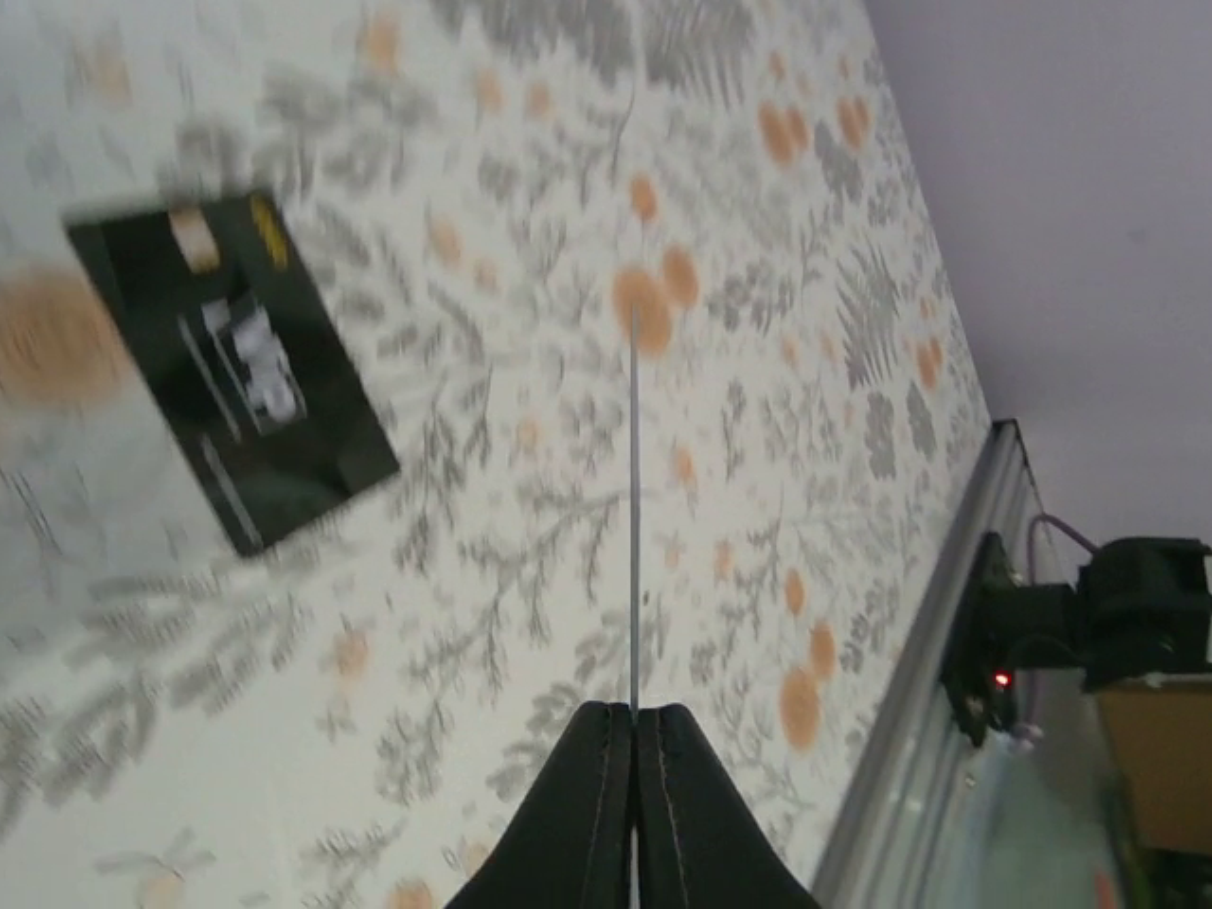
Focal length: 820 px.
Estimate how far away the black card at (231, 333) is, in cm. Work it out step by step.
Actual span ≈ 8.2 cm
Endpoints: (166, 209), (325, 512)
Apparent span = sqrt((325 - 166)^2 + (512 - 209)^2) = 342 px
Distance = focal length * actual span / apparent span = 820 * 8.2 / 342 = 19.7 cm
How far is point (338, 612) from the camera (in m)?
0.210
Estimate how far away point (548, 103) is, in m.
0.317
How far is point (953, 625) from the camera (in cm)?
58.1
